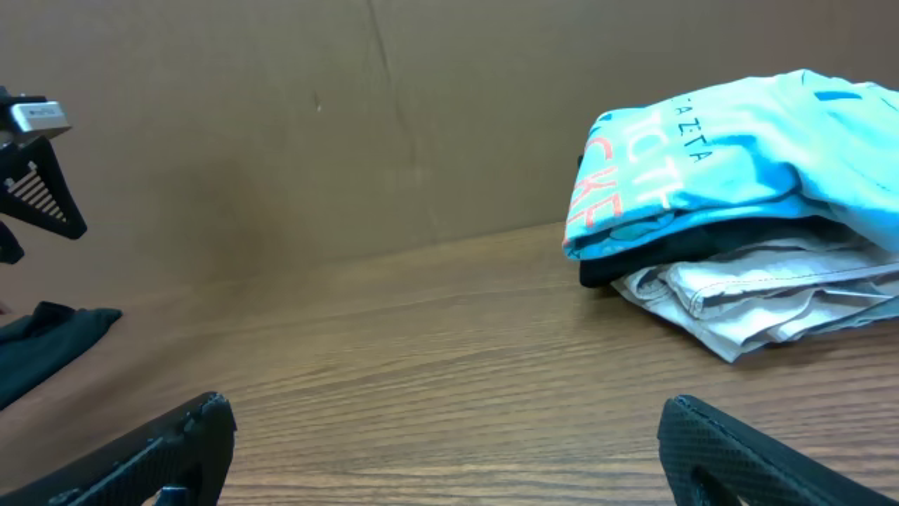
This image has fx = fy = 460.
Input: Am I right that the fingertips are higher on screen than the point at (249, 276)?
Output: no
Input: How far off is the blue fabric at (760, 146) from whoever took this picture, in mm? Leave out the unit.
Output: 311
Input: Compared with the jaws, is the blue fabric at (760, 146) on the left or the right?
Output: right
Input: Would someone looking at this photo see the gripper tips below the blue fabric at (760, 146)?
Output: yes
